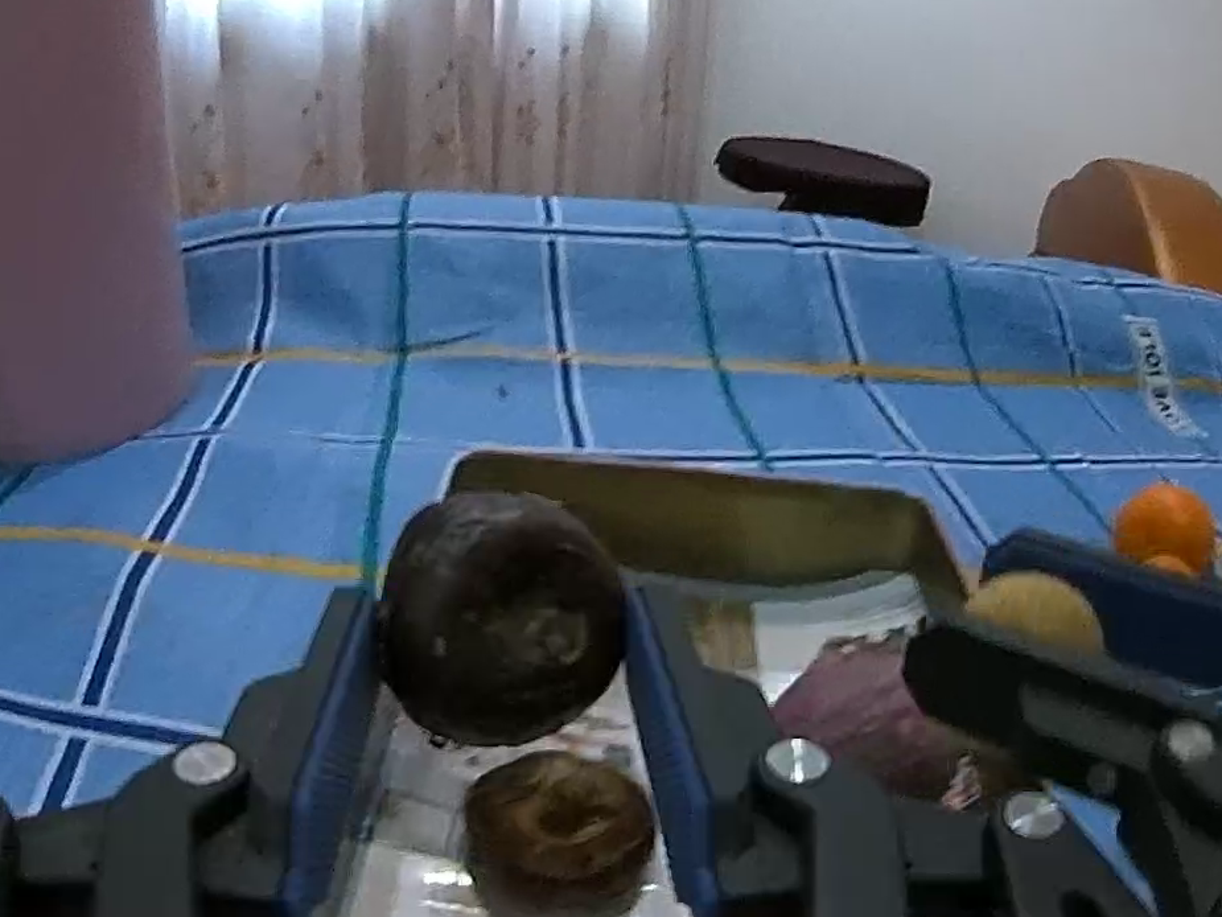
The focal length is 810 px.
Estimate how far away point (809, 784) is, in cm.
7.2
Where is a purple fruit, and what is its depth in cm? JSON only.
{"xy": [858, 696], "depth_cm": 15.3}
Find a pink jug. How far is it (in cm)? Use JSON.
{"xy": [11, 216], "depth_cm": 26.6}
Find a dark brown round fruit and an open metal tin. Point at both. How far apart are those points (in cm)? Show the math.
Dark brown round fruit: at (505, 620), depth ~ 11.1 cm
Open metal tin: at (698, 512), depth ~ 24.2 cm
Difference across the image ~ 6.0 cm
Depth difference = 24.2 - 11.1 = 13.1 cm
Distance = sqrt(difference across the image**2 + depth difference**2) = sqrt(6.0**2 + 13.1**2) = 14.4 cm
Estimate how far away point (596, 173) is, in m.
2.080
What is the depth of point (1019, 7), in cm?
185.1
